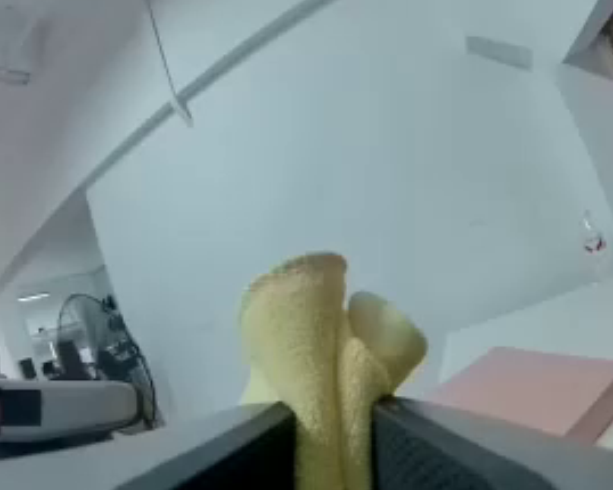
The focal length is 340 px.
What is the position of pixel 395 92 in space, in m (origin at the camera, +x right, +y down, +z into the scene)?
(0.321, -0.560, 1.169)

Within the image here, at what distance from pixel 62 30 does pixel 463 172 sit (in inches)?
113.67

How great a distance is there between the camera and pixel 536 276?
3.285ft

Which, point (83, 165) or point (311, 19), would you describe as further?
point (83, 165)

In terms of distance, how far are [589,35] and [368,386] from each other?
1062 mm

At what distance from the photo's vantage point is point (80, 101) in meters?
1.955

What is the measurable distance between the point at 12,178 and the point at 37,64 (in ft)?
3.305

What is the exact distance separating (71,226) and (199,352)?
1.649 metres

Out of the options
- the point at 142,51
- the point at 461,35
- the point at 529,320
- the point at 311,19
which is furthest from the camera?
the point at 142,51

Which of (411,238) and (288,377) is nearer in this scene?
(288,377)

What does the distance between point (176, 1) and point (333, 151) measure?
1235 millimetres

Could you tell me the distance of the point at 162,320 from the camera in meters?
1.861

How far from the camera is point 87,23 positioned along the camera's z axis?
6.222ft

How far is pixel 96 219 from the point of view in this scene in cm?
205.9

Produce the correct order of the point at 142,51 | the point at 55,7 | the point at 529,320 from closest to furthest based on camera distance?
the point at 529,320, the point at 142,51, the point at 55,7

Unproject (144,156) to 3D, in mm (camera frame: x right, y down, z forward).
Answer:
(-890, -481, 1776)

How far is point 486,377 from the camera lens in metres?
0.591

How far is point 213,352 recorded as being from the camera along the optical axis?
5.638 feet

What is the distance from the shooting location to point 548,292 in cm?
98.4

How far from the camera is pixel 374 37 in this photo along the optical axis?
1.172 m

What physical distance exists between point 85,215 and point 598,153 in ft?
9.775

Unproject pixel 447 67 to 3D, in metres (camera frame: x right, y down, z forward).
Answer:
(0.494, -0.630, 1.074)
